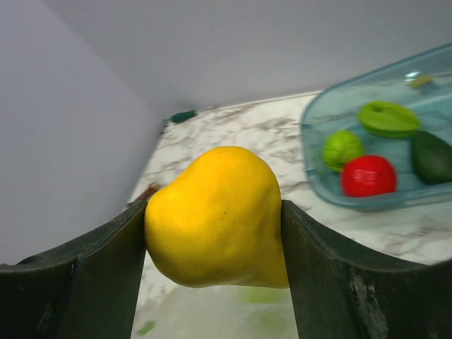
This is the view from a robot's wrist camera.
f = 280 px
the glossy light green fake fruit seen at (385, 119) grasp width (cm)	5.6
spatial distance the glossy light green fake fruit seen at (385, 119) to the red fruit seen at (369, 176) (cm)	13.1
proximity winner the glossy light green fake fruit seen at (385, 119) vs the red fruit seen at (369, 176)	red fruit
